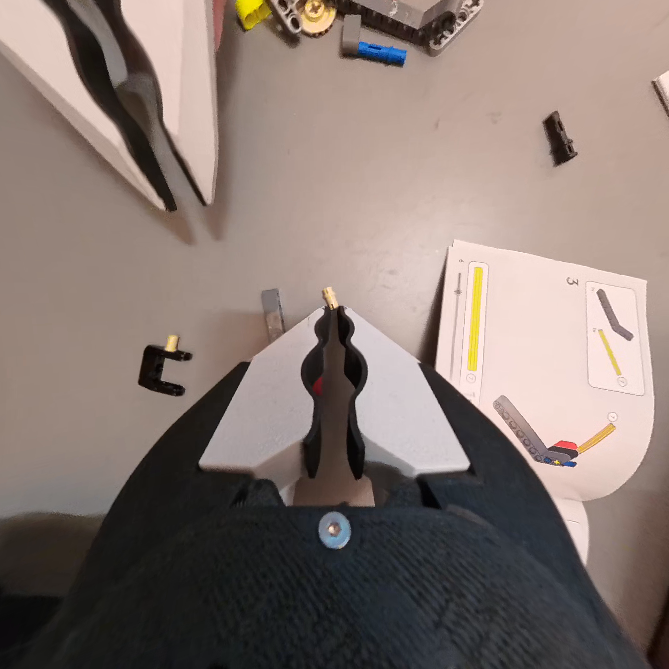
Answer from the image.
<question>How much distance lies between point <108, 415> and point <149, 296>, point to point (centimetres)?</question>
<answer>My estimate is 7.5 centimetres.</answer>
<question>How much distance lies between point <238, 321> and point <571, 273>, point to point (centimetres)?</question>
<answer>My estimate is 18.0 centimetres.</answer>
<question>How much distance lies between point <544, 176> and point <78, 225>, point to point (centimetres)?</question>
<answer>My estimate is 25.2 centimetres.</answer>
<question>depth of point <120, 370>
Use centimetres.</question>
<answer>Point <120, 370> sits about 16.3 centimetres away.</answer>
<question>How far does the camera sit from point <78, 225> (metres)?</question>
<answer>It's roughly 0.155 metres from the lens.</answer>
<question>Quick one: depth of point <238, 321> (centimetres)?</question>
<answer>15.8 centimetres or so.</answer>
